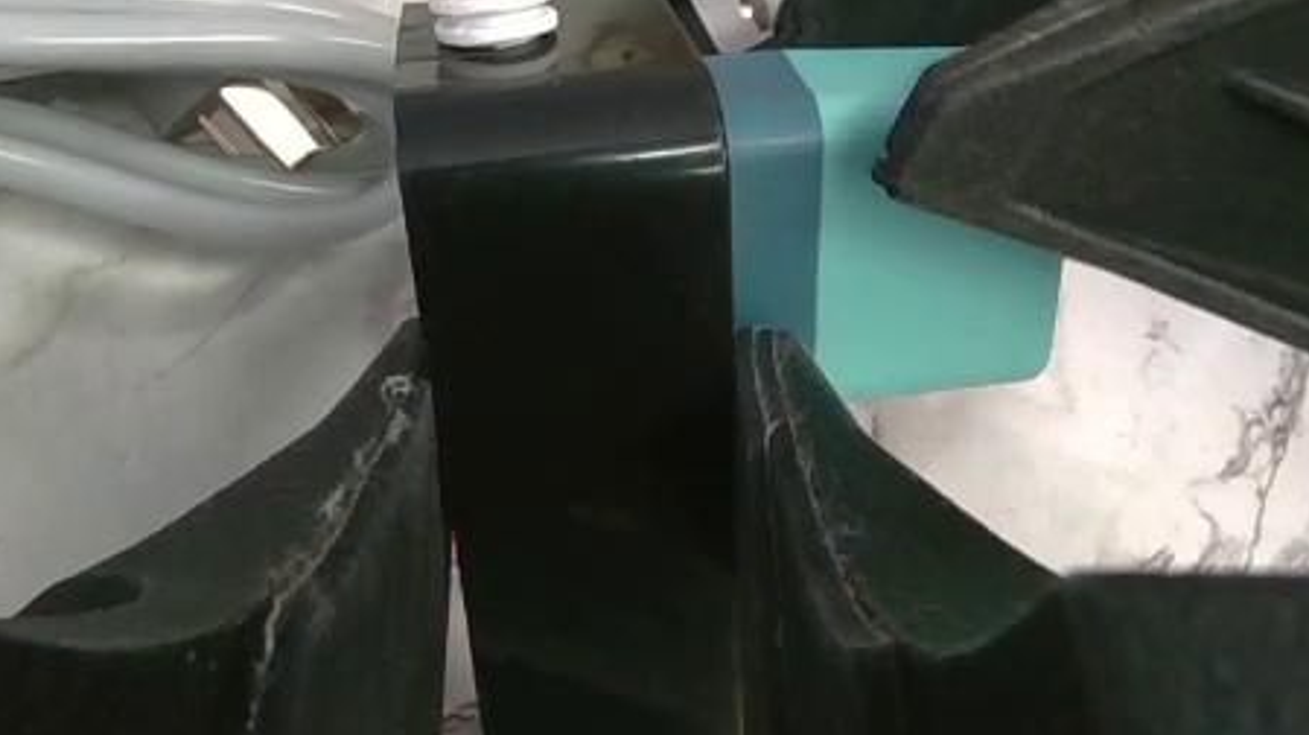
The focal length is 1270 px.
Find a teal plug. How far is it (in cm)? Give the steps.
Location: (884, 298)
Endpoints: (870, 50), (909, 395)
Span in pixels = √((909 − 870)² + (395 − 50)²) = 347 px
Physical span ≈ 4.3 cm
Distance from the camera = focal length × physical span / span in pixels = 1270 × 4.3 / 347 = 15.7 cm
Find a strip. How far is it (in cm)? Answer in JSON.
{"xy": [564, 226], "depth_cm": 11.8}
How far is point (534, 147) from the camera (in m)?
0.116
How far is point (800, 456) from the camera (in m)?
0.102
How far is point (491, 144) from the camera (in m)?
0.116
